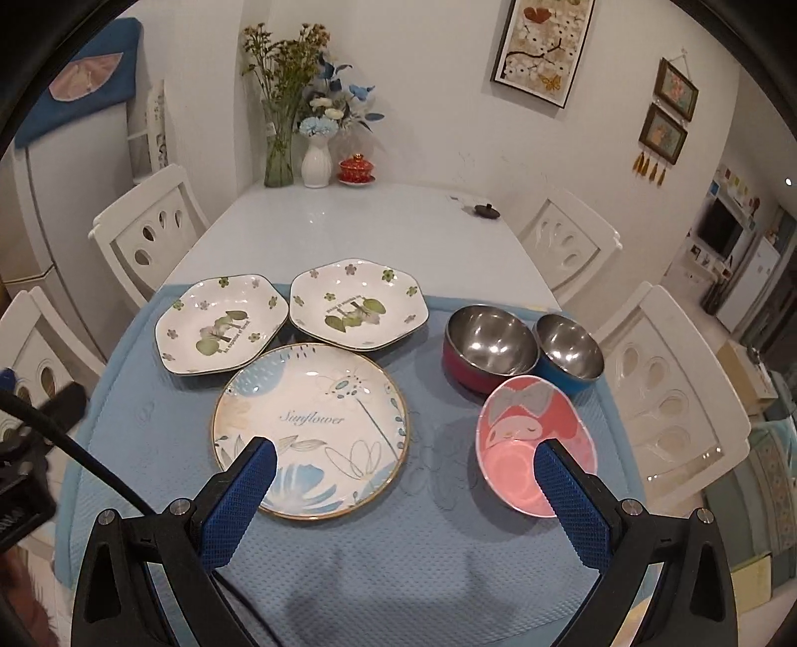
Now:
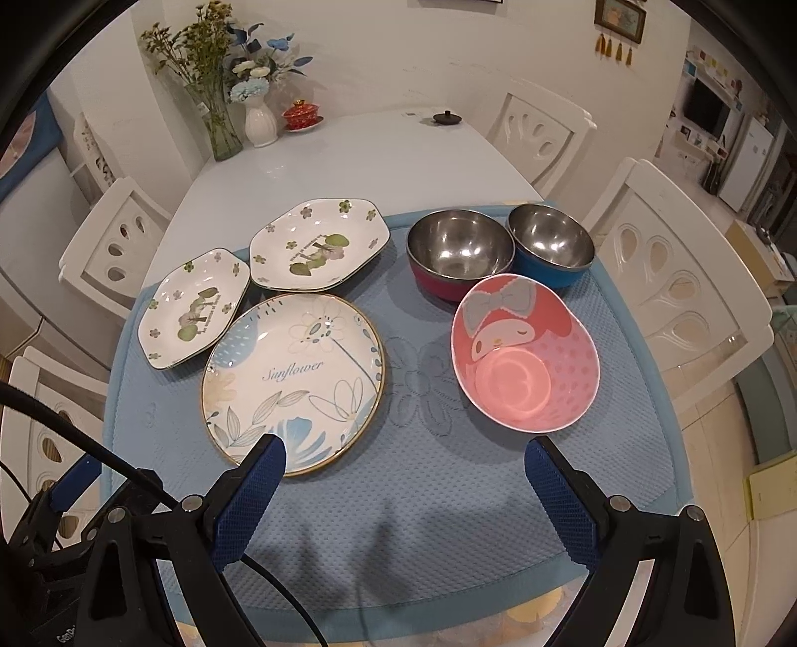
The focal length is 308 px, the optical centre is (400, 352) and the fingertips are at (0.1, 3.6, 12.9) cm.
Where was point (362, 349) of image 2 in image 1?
[386, 417]
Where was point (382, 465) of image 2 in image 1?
[386, 527]
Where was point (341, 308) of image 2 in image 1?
[373, 372]
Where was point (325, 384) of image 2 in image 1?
[343, 440]
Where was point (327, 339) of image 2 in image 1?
[352, 398]
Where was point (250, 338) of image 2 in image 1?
[275, 374]
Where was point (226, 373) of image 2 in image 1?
[243, 400]
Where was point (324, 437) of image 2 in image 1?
[334, 490]
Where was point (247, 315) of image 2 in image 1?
[277, 352]
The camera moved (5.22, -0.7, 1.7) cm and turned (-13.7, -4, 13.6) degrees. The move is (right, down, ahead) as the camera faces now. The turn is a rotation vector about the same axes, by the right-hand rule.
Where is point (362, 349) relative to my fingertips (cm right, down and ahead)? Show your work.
Match in image 1: (386, 417)
Lens distortion: small
Corrected for the turn = (386, 417) rotated by (13.7, 4, -13.6) degrees = (414, 342)
Disparity in x = 414 - 362 = 52 px
Pixels from centre = 414 - 400 = 14 px
Depth = (focal length · move right - pixels from centre · move ahead) / disparity = (308 · 5.22 - 14 · 1.7) / 52 = (1607.76 - 23.8) / 52 = 1583.96 / 52 = 30.5 cm
Right of the camera = (x - centre x) · depth / focal length = (362 - 400) · 30.5 / 308 = -3.8 cm
Down from the camera = (y - centre y) · depth / focal length = (349 - 352) · 30.5 / 308 = -0.3 cm
From the fingertips = (right, down, depth) - fingertips = (-3.8, -0.3, 30.5) - (0.1, 3.6, 12.9) = (-3.9, -3.9, 17.6) cm
If I closed now, would that point be between the fingertips? no
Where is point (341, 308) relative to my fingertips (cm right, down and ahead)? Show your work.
Match in image 1: (373, 372)
Lens distortion: small
Corrected for the turn = (373, 372) rotated by (13.7, 4, -13.6) degrees = (391, 302)
Disparity in x = 391 - 341 = 50 px
Pixels from centre = 391 - 400 = -9 px
Depth = (focal length · move right - pixels from centre · move ahead) / disparity = (308 · 5.22 - (-9) · 1.7) / 50 = (1607.76 - (-15.3)) / 50 = 1623.06 / 50 = 32.5 cm
Right of the camera ≈ -6.4 cm
Down from the camera ≈ -4.8 cm
From the fingertips = (right, down, depth) - fingertips = (-6.4, -4.8, 32.5) - (0.1, 3.6, 12.9) = (-6.5, -8.4, 19.6) cm
If I closed now, would that point be between the fingertips? no
